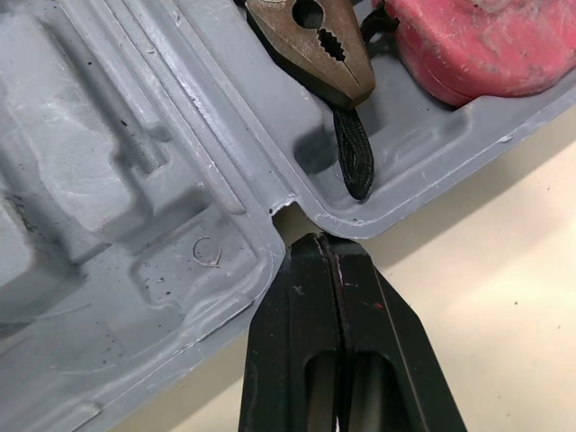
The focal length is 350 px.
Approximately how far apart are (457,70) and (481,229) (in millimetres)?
47

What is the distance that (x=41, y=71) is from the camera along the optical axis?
9.2cm

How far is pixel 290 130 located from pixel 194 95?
0.088ft

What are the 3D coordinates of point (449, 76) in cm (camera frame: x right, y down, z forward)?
(4.2, -3.8, 9.3)

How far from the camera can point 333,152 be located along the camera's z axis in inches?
4.12

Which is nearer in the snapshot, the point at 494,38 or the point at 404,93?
the point at 494,38

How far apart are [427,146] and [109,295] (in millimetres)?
102

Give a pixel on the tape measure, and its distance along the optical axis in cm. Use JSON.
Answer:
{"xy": [486, 45], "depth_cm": 8.8}

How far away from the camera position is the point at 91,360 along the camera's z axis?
9.9cm

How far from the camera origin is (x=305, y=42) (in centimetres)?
9.6

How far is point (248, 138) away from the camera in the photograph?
90 millimetres

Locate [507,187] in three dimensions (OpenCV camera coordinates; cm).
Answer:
(6.5, -0.9, 10.5)

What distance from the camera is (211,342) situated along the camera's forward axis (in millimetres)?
86

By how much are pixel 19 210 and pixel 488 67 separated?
127 millimetres

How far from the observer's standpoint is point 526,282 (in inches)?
4.26

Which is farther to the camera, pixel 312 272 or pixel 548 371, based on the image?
pixel 548 371

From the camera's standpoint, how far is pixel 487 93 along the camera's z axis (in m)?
0.092

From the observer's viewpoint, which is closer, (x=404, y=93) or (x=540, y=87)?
(x=540, y=87)
